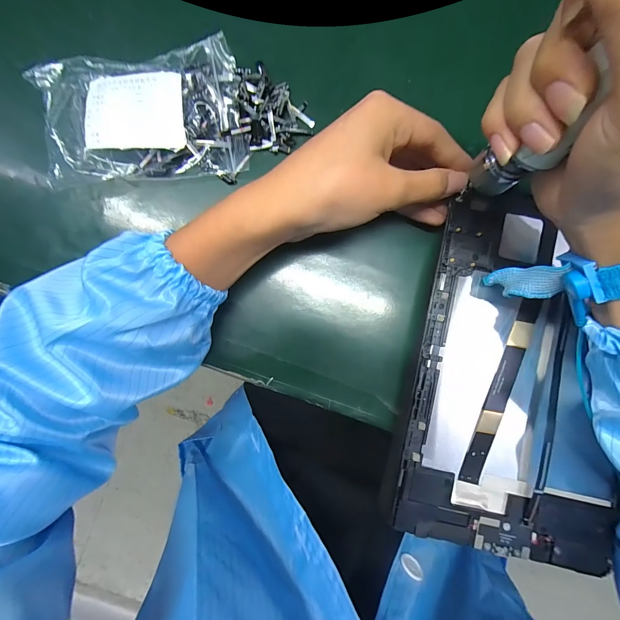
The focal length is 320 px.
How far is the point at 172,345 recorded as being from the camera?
7.32 inches

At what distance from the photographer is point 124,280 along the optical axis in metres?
0.171

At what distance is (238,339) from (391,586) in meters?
0.219

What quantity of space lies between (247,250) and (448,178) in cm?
13.8

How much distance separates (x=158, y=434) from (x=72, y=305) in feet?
3.296

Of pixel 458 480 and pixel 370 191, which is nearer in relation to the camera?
pixel 370 191

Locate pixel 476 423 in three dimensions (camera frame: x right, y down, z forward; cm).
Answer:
(11.2, 7.6, 21.4)

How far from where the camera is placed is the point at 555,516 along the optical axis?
0.209 meters

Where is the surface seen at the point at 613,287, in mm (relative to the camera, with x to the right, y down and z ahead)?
(150, -11, 157)

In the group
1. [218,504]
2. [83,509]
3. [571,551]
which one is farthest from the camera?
[83,509]

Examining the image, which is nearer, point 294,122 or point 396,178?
point 396,178

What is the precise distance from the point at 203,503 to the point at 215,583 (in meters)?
0.086

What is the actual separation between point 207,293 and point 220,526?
189 millimetres

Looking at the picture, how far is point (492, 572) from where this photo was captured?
0.939 ft

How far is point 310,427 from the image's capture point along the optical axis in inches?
13.58

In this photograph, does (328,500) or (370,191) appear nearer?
(370,191)

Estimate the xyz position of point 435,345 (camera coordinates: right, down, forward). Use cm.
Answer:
(8.5, 2.4, 21.4)

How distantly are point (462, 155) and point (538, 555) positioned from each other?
0.265 m

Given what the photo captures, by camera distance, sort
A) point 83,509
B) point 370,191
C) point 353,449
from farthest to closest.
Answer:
point 83,509
point 353,449
point 370,191

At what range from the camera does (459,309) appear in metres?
0.229

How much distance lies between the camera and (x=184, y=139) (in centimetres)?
22.6

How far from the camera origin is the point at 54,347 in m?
0.162

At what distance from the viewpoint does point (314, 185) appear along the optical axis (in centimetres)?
17.1
